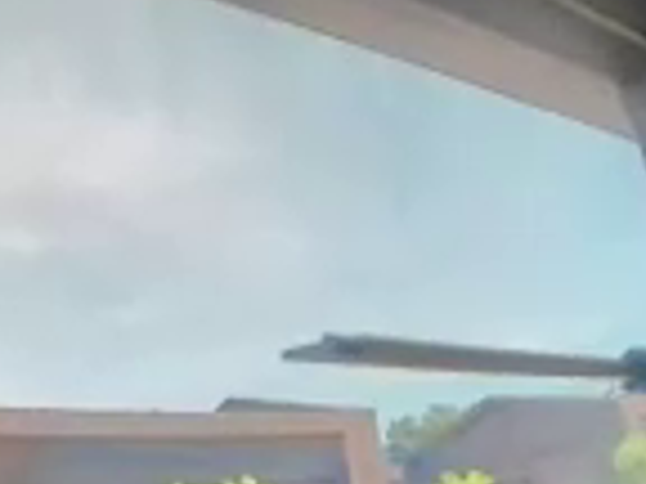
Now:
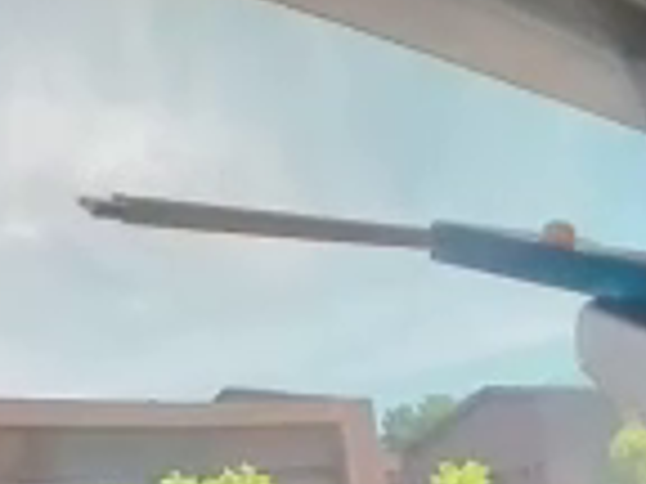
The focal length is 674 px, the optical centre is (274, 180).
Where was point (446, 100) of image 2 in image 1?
[438, 137]
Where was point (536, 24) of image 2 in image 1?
[527, 59]
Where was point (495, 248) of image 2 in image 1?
moved
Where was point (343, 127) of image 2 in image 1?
[338, 165]
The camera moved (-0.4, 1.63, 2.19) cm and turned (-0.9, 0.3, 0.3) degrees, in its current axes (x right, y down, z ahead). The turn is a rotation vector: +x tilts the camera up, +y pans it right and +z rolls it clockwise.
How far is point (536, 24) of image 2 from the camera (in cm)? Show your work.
Match in image 1: (527, 59)
Lens distortion: too large to triangulate
Estimated depth ≈ 55.3 cm
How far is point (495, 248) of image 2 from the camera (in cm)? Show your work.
Match in image 1: it moved, so can't triangulate
Estimated depth ≈ 23.0 cm
